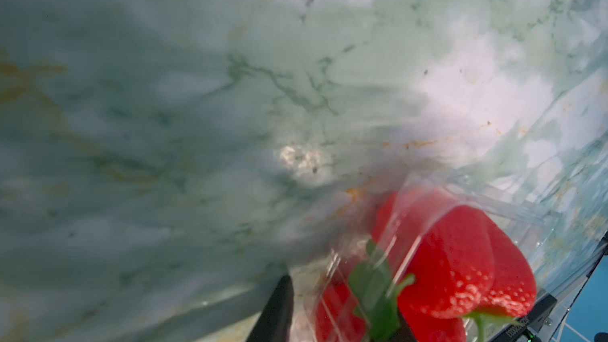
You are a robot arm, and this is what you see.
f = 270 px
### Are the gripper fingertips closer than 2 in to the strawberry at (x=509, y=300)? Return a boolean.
False

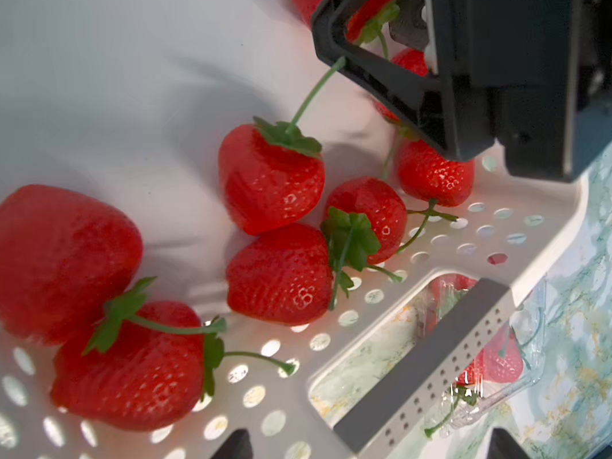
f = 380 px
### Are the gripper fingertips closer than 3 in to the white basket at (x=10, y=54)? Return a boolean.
False

